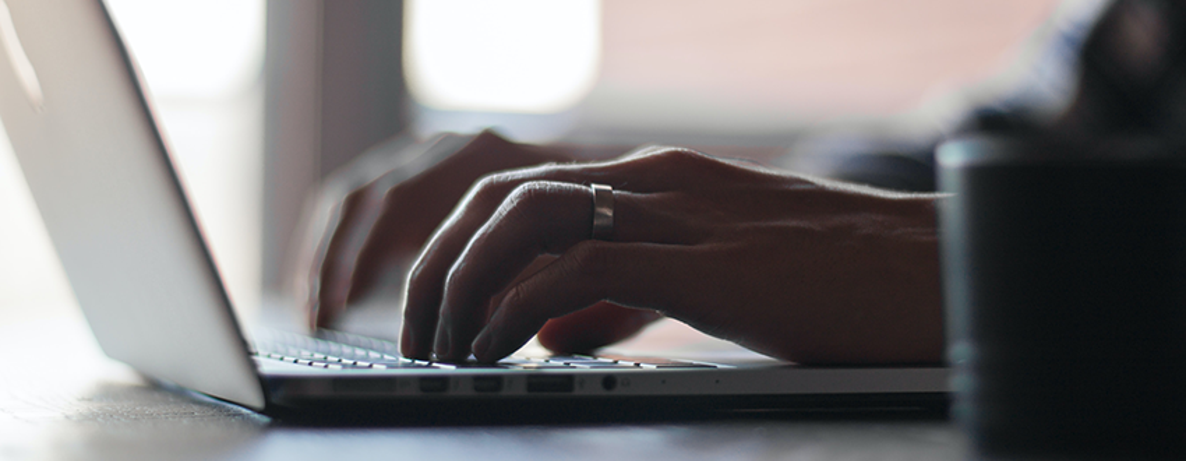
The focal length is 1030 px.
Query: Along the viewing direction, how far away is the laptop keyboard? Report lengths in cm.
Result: 26.0
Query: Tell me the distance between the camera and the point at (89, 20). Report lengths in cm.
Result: 17.8
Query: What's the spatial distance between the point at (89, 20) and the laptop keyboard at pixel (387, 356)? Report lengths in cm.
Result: 11.3
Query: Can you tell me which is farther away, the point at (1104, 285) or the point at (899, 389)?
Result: point at (899, 389)
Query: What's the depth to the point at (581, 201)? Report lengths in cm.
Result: 25.6
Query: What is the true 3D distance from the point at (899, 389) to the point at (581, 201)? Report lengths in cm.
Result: 8.8
